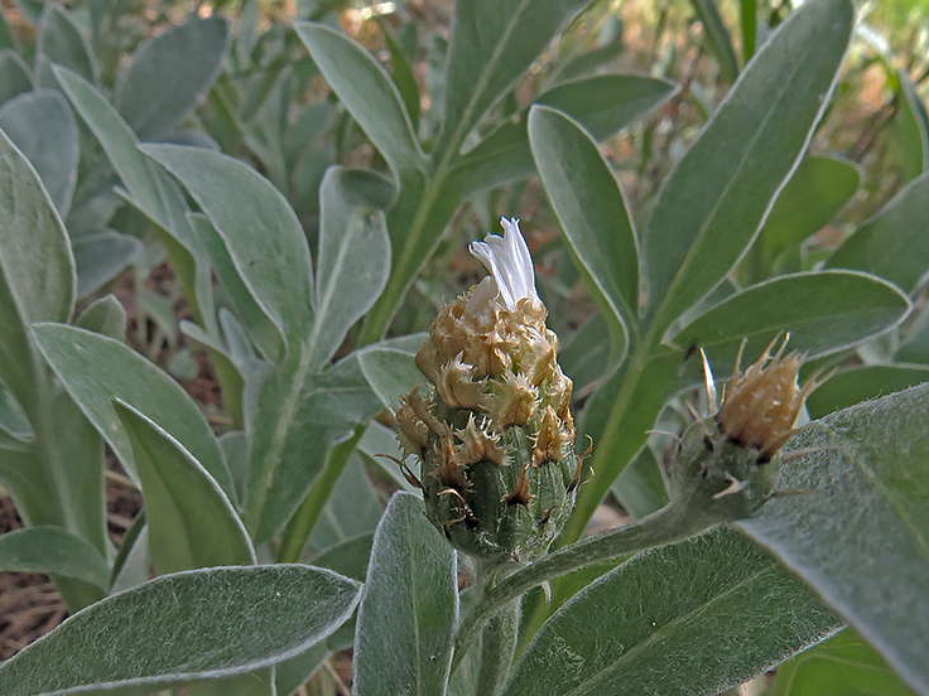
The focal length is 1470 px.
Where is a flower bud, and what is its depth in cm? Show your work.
Position in the image: (495, 415)
Edges: (497, 559), (504, 218)
Size in pixels = √((504 - 497)² + (559 - 218)²) = 341 px
Real size ≈ 2.9 cm
Depth = focal length × real size / size in pixels = 1470 × 2.9 / 341 = 12.5 cm
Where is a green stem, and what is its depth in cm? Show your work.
Position in the image: (581, 557)
Edges: (458, 627), (712, 516)
Size in pixels = √((712 - 458)² + (627 - 516)²) = 277 px
Real size ≈ 2.1 cm
Depth = focal length × real size / size in pixels = 1470 × 2.1 / 277 = 11.1 cm
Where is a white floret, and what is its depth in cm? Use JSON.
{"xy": [506, 266], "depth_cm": 13.1}
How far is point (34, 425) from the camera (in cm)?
17.1
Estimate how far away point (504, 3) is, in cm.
19.4
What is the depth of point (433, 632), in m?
0.14
